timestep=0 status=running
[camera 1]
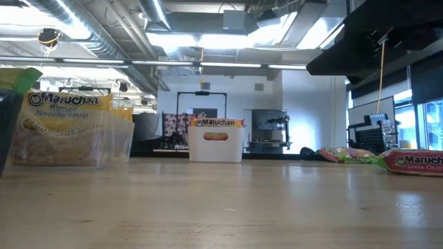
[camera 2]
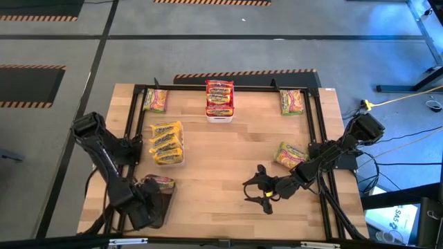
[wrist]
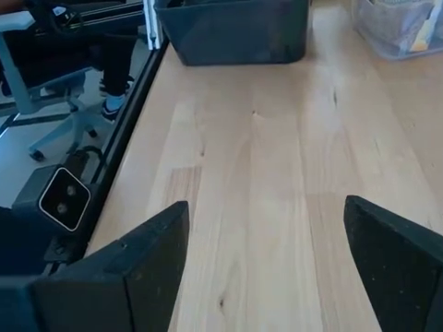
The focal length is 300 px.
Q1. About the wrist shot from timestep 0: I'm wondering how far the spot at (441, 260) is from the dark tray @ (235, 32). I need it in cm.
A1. 35.5 centimetres

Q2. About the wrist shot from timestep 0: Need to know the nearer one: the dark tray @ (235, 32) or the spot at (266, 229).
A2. the spot at (266, 229)

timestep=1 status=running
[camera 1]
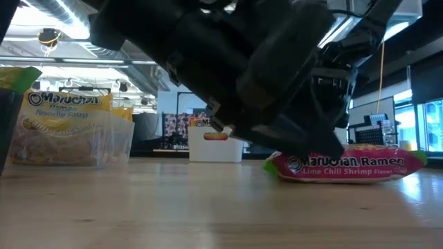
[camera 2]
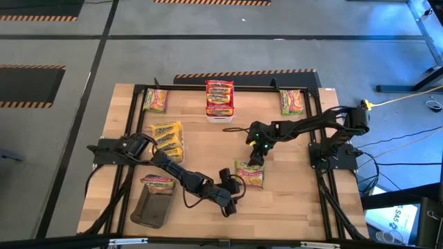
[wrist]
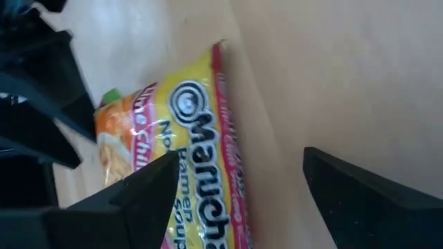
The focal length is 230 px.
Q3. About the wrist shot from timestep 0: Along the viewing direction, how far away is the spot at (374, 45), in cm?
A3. 35.0 centimetres

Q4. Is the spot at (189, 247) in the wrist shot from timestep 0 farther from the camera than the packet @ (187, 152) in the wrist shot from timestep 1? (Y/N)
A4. Y

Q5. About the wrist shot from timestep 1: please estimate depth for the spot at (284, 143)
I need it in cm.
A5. 10.4 centimetres

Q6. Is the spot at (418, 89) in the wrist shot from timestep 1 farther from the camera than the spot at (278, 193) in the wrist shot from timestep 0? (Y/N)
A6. N

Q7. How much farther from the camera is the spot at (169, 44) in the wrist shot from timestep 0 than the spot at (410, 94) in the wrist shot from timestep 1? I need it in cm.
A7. 40.4 centimetres

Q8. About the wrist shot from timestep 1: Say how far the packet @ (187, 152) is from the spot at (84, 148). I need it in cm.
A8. 17.0 centimetres

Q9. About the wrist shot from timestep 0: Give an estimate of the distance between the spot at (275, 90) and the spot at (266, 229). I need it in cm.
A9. 17.8 centimetres

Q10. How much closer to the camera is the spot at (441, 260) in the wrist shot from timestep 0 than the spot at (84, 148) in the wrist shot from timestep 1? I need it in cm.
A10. 17.0 centimetres

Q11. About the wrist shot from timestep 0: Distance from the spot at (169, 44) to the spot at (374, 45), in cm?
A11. 30.0 centimetres

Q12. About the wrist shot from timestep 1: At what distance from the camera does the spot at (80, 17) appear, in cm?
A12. 22.0 centimetres

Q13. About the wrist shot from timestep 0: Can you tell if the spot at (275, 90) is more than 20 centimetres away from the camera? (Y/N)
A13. Y

